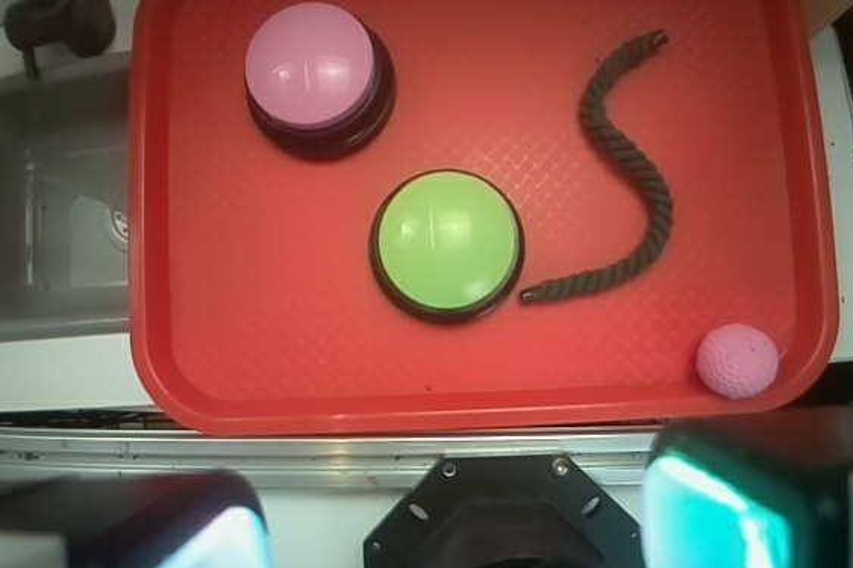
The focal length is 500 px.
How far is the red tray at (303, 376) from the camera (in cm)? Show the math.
Actual span ~ 41.3 cm
Edges: (131, 193), (824, 193)
Span in the image = 824 - 131 = 693 px
Distance from the camera = focal length * actual span / span in the image = 500 * 41.3 / 693 = 29.8 cm
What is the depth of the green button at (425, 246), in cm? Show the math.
Actual span ~ 8.1 cm
Edges: (371, 246), (523, 246)
Span in the image = 523 - 371 = 152 px
Distance from the camera = focal length * actual span / span in the image = 500 * 8.1 / 152 = 26.6 cm
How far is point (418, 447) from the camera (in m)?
0.289
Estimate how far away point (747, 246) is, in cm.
29.4
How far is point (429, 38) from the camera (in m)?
0.293
